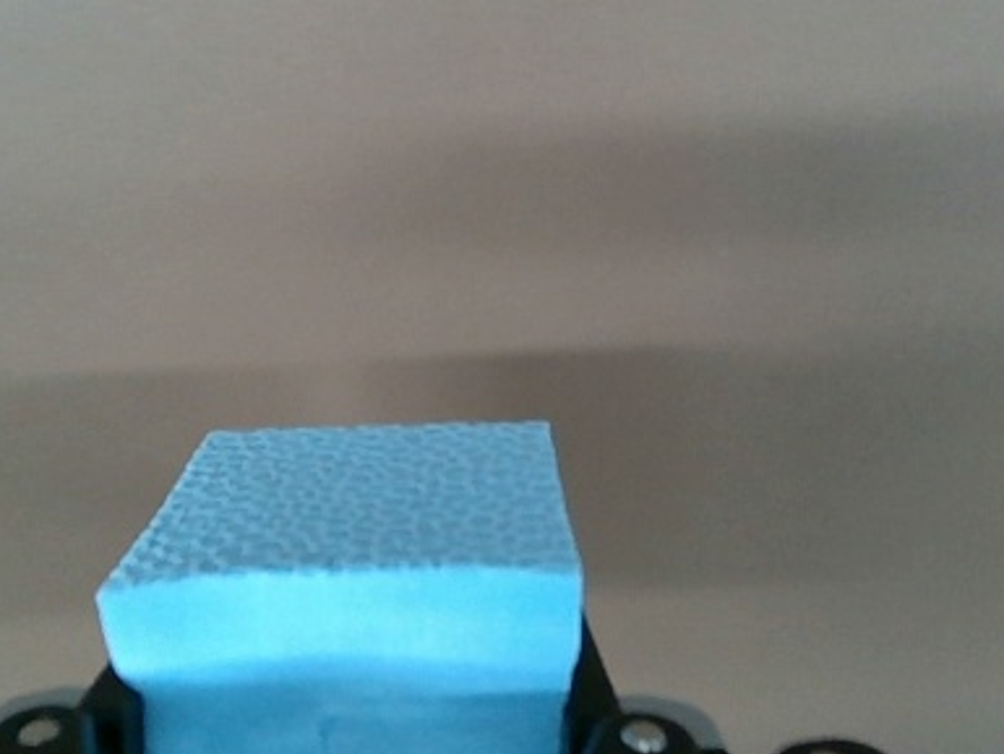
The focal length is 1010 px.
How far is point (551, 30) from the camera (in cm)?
24.7
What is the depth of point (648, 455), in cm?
27.5
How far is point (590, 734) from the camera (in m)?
0.122
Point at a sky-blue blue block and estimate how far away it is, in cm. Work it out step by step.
Location: (340, 617)
Opposite edges: (113, 660), (575, 660)
Span in the image = 575 - 113 = 462 px
Actual span ≈ 5.5 cm
Depth = focal length × actual span / span in the image = 1010 × 5.5 / 462 = 12.0 cm
